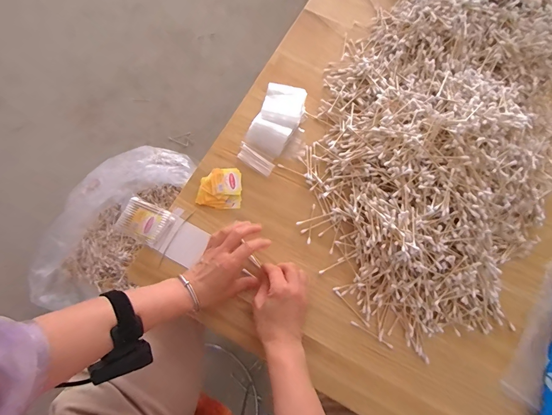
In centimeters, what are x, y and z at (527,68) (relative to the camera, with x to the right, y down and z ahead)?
(45.4, -25.1, 56.7)

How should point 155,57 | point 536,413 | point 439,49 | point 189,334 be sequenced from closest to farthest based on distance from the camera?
point 536,413
point 439,49
point 189,334
point 155,57

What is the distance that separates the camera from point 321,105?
560 millimetres

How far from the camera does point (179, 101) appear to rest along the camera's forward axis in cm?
118.0

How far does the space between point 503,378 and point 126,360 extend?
0.494 metres

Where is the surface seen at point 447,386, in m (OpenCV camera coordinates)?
(0.235, 0.245, 0.430)

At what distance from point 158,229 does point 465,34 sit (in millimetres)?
625

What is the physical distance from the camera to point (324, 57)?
1.957 feet

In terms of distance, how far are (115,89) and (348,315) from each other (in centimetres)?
114.1

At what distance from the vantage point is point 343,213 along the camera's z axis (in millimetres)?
499

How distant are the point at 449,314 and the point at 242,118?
0.450 metres

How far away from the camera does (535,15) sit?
23.08 inches

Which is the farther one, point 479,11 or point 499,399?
point 479,11

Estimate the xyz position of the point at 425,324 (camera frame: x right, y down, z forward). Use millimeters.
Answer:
(216, 168, 454)

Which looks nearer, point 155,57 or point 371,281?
point 371,281

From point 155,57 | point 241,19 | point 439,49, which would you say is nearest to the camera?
point 439,49

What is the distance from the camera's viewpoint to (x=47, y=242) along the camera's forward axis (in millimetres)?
838

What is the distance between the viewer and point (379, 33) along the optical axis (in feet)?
1.987

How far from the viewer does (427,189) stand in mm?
474

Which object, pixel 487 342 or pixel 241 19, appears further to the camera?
pixel 241 19

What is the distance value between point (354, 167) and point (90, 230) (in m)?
0.724

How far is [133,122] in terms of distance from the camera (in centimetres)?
119.3

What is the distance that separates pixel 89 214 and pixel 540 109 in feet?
3.392
